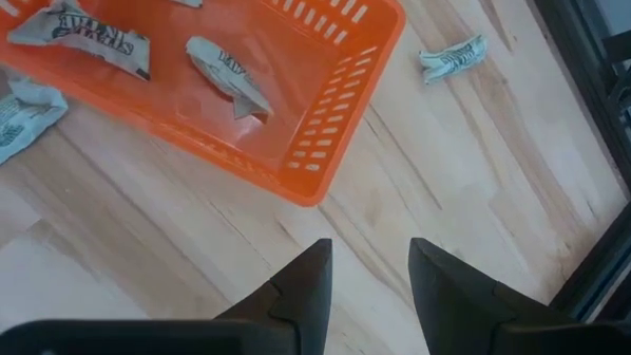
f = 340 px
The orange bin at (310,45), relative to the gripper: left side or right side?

left

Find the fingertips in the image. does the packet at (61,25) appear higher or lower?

higher

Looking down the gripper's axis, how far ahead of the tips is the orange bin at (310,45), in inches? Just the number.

5.3

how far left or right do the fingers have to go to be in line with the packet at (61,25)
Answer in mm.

133 left

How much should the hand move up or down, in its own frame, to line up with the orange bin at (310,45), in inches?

2.6 up

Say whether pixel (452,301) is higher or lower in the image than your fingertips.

lower

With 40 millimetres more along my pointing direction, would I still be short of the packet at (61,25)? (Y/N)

Y

